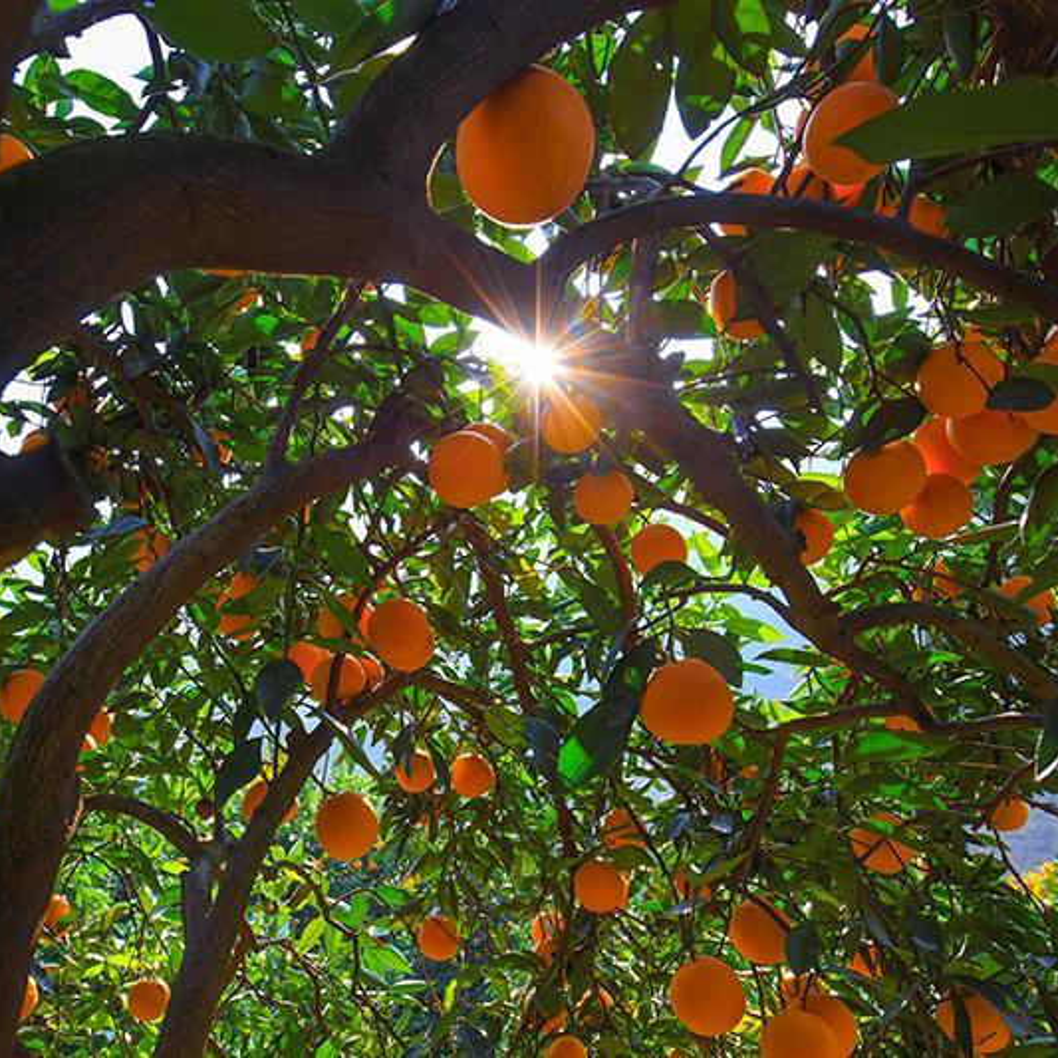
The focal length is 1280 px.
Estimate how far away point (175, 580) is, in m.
0.980
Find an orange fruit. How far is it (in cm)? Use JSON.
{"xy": [527, 149], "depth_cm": 72.2}
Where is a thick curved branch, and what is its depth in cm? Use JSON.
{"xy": [62, 737], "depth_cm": 95.2}
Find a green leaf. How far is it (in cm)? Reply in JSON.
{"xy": [967, 122], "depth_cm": 54.9}
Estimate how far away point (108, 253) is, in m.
0.512
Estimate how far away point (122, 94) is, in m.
1.311
